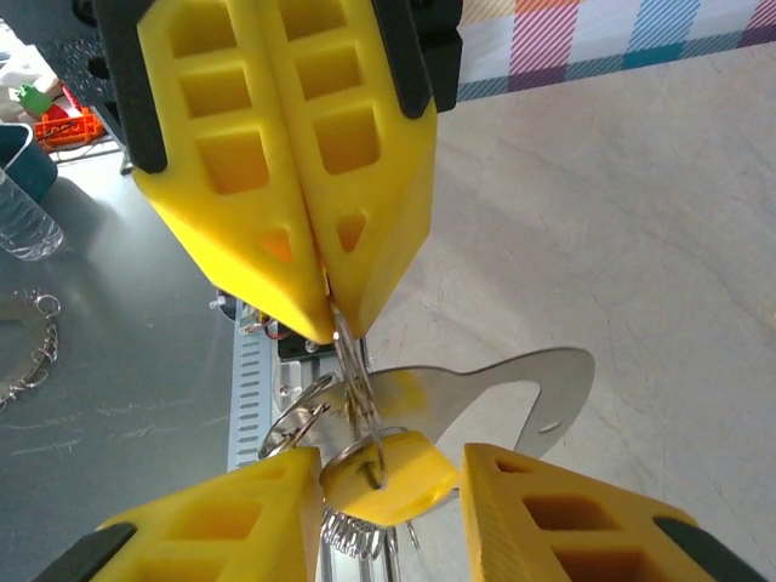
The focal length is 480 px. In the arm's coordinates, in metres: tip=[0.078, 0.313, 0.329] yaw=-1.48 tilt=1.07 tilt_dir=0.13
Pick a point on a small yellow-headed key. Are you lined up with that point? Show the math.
Small yellow-headed key: pixel (421, 475)
Spot straight below the gripper: (394, 485)
Gap right in the image ≈ 0.005 m
Gap up in the image ≈ 0.003 m
Image right, in the arm's axes = (cos(yaw), sin(yaw)) = (cos(-1.48), sin(-1.48)) = (0.091, -0.996)
Image up, in the arm's axes = (-sin(yaw), cos(yaw)) = (0.996, 0.091)
Move = gap right × image right + gap up × image up = 0.005 × (0.091, -0.996) + 0.003 × (0.996, 0.091) = (0.003, -0.005) m
New position = tip + move = (0.078, 0.313) + (0.003, -0.005) = (0.081, 0.308) m
Distance to move = √(0.003² + (-0.005)²) = 0.006 m
Lined up (within 0.02 m)? 0.006 < 0.02, so yes
